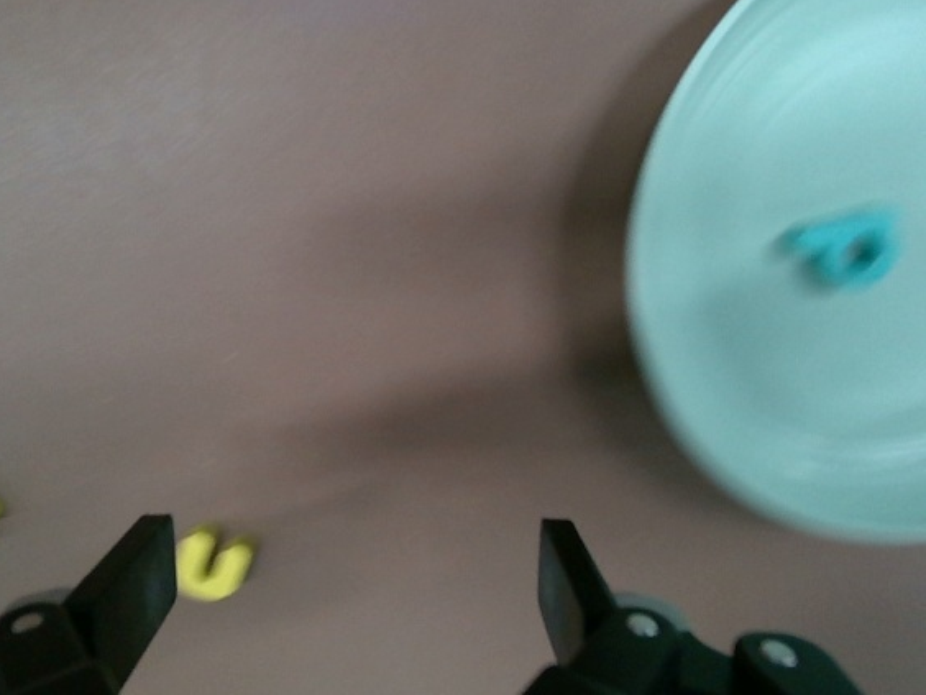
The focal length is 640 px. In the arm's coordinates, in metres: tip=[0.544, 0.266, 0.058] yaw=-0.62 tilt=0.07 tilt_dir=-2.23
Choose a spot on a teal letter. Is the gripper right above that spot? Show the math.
Teal letter: at (844, 252)
Where the gripper would land: (373, 436)
Error right in the picture ≈ 0.155 m
Error up in the picture ≈ 0.065 m
Picture right, in the arm's axes = (cos(yaw), sin(yaw)) = (cos(-0.62), sin(-0.62)) = (0.814, -0.581)
Picture up, in the arm's axes = (-sin(yaw), cos(yaw)) = (0.581, 0.814)
Move = error right × picture right + error up × picture up = 0.155 × (0.814, -0.581) + 0.065 × (0.581, 0.814) = (0.164, -0.037) m
Target = tip + move = (0.544, 0.266) + (0.164, -0.037) = (0.708, 0.229) m
Distance to move = √(0.164² + (-0.037)²) = 0.168 m
Lined up (within 0.02 m)? 0.168 ≥ 0.02, so no
